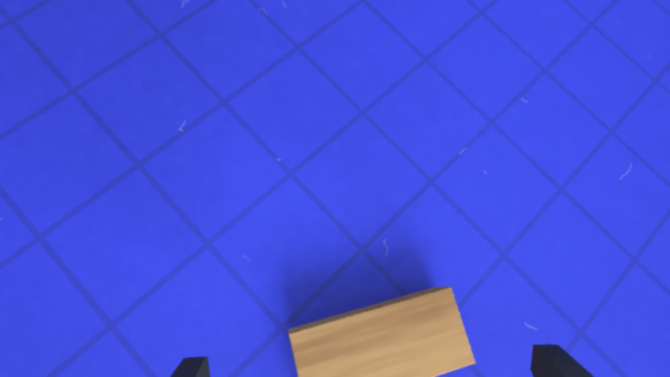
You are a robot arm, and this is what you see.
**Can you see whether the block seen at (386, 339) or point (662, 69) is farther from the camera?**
point (662, 69)

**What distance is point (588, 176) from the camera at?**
195 mm

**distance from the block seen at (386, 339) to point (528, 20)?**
193 mm

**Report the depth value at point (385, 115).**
191 mm

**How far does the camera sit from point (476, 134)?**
194 mm

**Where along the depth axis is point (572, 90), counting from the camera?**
208 mm

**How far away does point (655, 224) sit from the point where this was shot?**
193 mm

